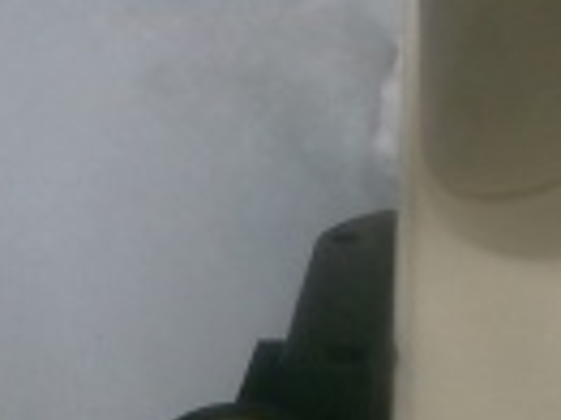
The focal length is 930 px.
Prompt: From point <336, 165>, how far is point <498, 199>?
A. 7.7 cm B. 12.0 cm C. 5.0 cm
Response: B. 12.0 cm

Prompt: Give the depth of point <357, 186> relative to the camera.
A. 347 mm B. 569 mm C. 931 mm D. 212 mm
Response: D. 212 mm

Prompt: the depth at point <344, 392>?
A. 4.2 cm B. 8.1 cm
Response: B. 8.1 cm

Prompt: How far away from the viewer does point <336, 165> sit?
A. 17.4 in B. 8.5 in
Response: B. 8.5 in

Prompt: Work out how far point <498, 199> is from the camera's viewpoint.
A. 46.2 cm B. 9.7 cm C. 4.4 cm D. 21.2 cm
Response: B. 9.7 cm

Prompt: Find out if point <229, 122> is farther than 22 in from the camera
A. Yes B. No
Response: B. No

